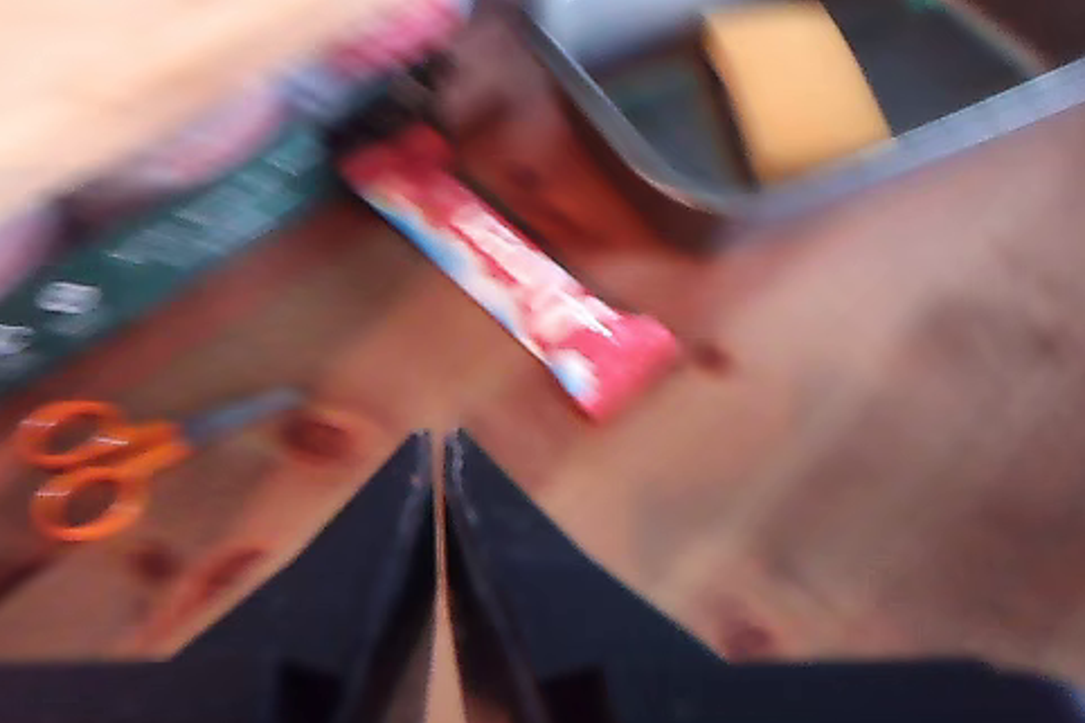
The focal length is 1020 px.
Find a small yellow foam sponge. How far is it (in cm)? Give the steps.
Pixel: (804, 106)
Edges: (729, 104), (852, 55)
Span in pixels = √((852 − 729)² + (104 − 55)²) = 132 px
Actual span ≈ 6.2 cm
Depth = focal length × actual span ÷ span in pixels = 1020 × 6.2 ÷ 132 = 47.9 cm
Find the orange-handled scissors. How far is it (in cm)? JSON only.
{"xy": [120, 456], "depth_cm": 35.8}
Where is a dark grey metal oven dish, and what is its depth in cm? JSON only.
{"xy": [615, 10], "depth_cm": 44.9}
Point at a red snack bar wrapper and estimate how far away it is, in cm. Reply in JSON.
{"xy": [604, 354], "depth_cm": 36.9}
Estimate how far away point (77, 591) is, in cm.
33.3
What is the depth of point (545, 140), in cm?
46.2
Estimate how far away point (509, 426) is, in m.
0.37
